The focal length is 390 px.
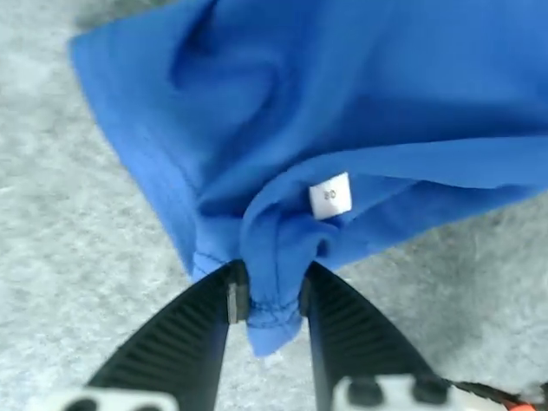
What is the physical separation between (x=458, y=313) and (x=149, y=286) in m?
0.164

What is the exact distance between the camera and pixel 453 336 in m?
0.224

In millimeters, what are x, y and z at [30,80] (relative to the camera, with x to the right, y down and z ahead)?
(-85, -44, 136)

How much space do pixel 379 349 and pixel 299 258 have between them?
4.6 centimetres

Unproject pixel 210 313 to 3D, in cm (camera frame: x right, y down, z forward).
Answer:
(-1.7, 2.9, 10.5)

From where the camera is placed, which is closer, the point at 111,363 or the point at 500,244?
the point at 111,363

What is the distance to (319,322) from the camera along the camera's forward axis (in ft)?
0.333

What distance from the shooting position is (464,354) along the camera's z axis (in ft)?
0.764

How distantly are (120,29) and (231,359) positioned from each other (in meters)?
0.170

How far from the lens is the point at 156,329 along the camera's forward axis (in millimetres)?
96

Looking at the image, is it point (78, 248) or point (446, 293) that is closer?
point (78, 248)

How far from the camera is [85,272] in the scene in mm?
180

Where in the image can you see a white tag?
(330, 197)

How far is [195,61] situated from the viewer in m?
0.124

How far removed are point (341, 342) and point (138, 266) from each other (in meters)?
0.118

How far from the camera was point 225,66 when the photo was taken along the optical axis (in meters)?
0.126

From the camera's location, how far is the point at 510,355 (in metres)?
0.237
